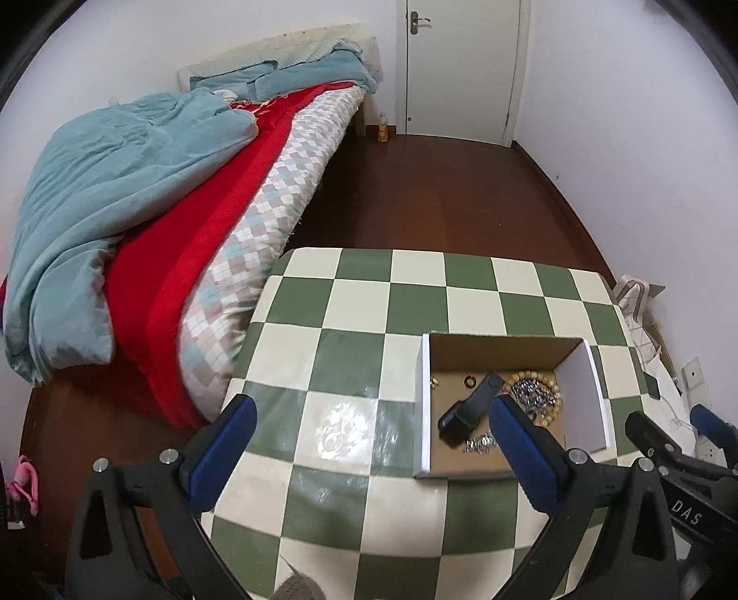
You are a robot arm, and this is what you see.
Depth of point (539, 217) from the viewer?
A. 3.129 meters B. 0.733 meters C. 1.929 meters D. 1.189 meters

D.

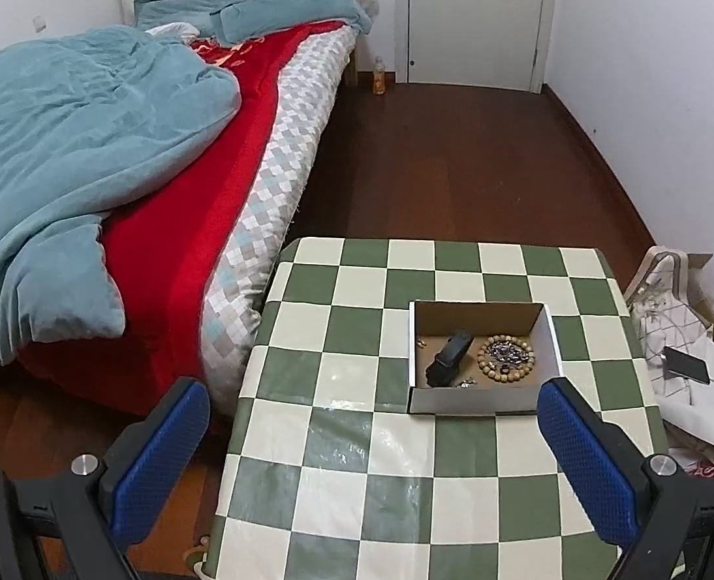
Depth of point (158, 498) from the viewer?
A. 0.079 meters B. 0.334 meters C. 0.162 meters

A.

